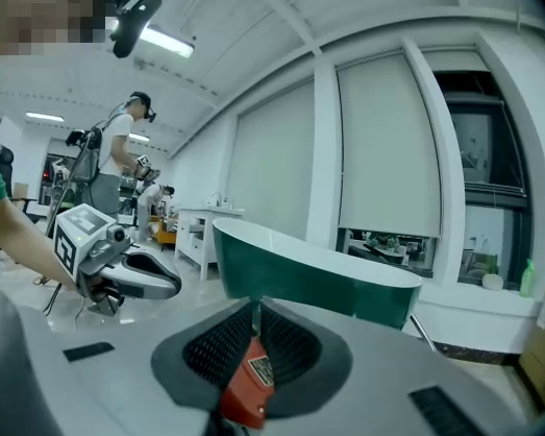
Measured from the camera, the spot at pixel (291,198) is 163.0 cm away.
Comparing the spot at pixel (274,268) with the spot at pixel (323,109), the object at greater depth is the spot at pixel (323,109).
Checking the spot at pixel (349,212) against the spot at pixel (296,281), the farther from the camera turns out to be the spot at pixel (349,212).
